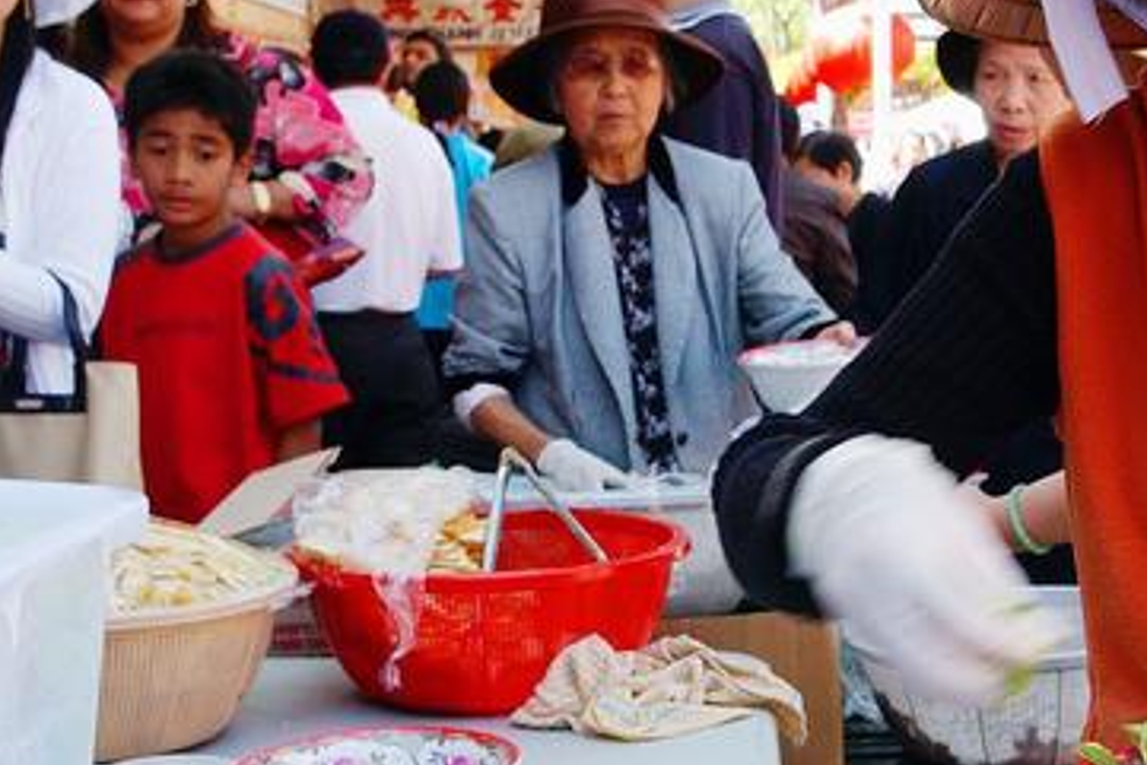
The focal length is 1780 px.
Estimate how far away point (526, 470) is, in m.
2.10
